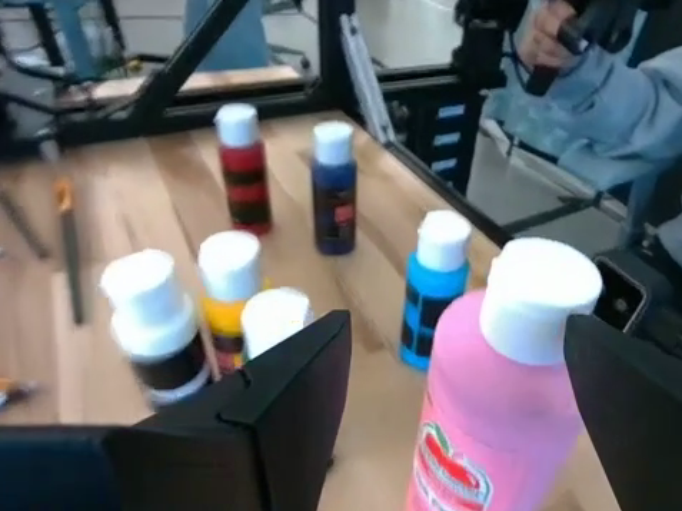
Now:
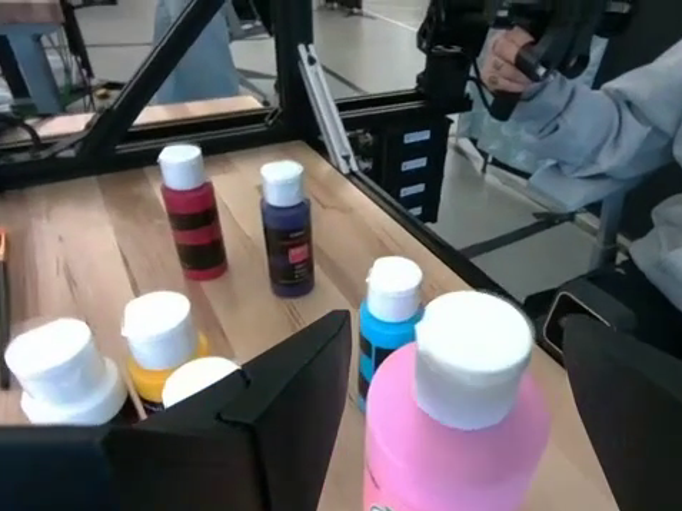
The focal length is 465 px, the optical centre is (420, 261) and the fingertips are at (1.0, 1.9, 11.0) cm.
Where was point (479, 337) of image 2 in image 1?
[550, 278]
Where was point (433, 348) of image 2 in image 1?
[505, 287]
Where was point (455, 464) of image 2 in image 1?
[510, 396]
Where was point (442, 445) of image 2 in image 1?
[501, 375]
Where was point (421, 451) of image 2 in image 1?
[480, 378]
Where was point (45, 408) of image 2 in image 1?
[134, 329]
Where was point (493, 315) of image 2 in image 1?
[563, 260]
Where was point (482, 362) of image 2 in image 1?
[551, 300]
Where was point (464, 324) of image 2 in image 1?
[535, 267]
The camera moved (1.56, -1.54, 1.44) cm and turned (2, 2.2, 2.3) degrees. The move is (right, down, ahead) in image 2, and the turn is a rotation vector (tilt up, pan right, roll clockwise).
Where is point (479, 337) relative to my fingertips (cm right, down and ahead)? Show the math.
Match in image 1: (550, 278)
Lens distortion: small
Without the rotation = (550, 278) rotated by (-2, -2.2, -2.3) degrees = (532, 289)
Shift in x = 532 − 479 = 53 px
Pixels from centre = 532 − 420 = 112 px
Depth = (focal length × move right − pixels from centre × move ahead) / shift = (465 × 1.56 − 112 × 1.44) / 53 = (725.4 − 161.28) / 53 = 564.12 / 53 = 10.6 cm
Right of the camera = (x − centre x) × depth / focal length = (479 − 420) × 10.6 / 465 = 1.3 cm
Down from the camera = (y − centre y) × depth / focal length = (337 − 261) × 10.6 / 465 = 1.7 cm
From the fingertips = (right, down, depth) − fingertips = (1.3, 1.7, 10.6) − (1.0, 1.9, 11.0) = (0.3, -0.2, -0.4) cm
Between the fingers? yes
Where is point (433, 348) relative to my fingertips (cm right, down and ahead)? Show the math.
Match in image 1: (505, 287)
Lens distortion: small
Without the rotation = (505, 287) rotated by (-2, -2.2, -2.3) degrees = (488, 300)
Shift in x = 488 − 433 = 55 px
Pixels from centre = 488 − 420 = 68 px
Depth = (focal length × move right − pixels from centre × move ahead) / shift = (465 × 1.56 − 68 × 1.44) / 55 = (725.4 − 97.92) / 55 = 627.48 / 55 = 11.4 cm
Right of the camera = (x − centre x) × depth / focal length = (433 − 420) × 11.4 / 465 = 0.3 cm
Down from the camera = (y − centre y) × depth / focal length = (348 − 261) × 11.4 / 465 = 2.1 cm
From the fingertips = (right, down, depth) − fingertips = (0.3, 2.1, 11.4) − (1.0, 1.9, 11.0) = (-0.7, 0.2, 0.4) cm
Between the fingers? yes
